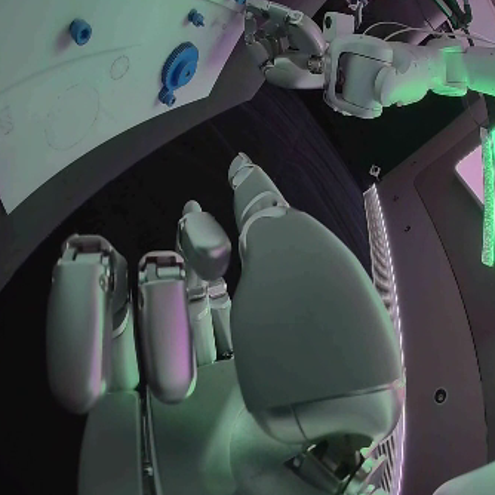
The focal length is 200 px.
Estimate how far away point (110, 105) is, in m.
0.178
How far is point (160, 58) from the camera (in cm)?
19.4
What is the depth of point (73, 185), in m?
0.208
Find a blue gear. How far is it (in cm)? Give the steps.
Location: (180, 67)
Endpoints: (163, 101), (192, 44)
Span in pixels = sqrt((192 - 163)^2 + (101 - 44)^2) = 64 px
Physical span: about 7.7 cm
Distance = focal length * physical span / span in pixels = 200 * 7.7 / 64 = 24.1 cm
